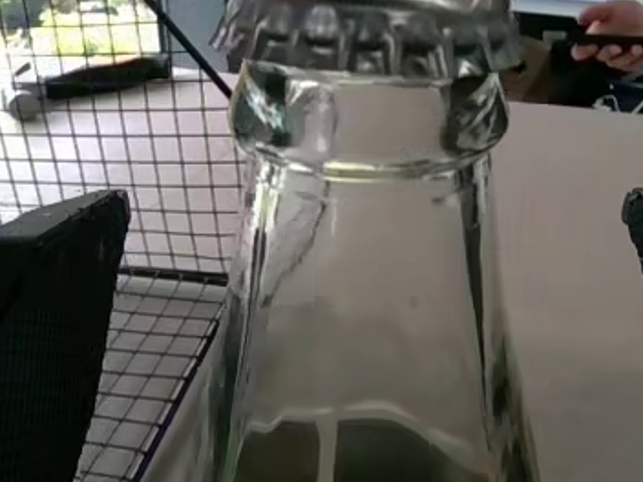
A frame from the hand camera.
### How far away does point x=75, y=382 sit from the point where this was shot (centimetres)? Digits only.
8.2

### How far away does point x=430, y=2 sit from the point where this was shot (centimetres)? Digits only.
7.8

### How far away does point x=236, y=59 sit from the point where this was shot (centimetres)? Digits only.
8.4

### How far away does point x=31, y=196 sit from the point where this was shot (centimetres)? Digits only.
42.5

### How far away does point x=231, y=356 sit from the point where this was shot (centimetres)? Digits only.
9.3

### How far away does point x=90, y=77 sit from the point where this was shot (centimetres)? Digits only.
63.5

